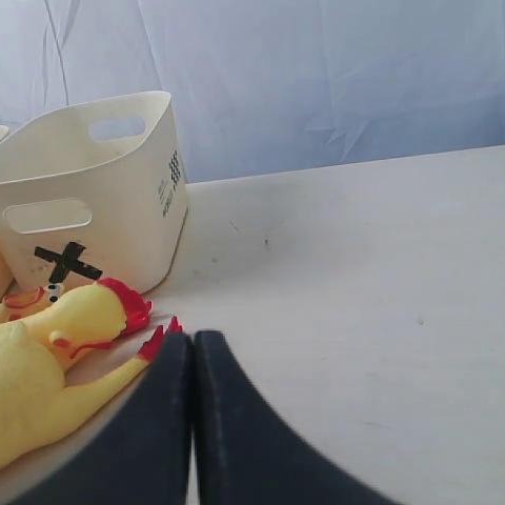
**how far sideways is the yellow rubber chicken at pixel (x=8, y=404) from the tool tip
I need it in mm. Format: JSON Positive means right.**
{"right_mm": -118}

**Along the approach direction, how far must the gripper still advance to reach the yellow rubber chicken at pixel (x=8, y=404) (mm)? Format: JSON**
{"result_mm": 181}

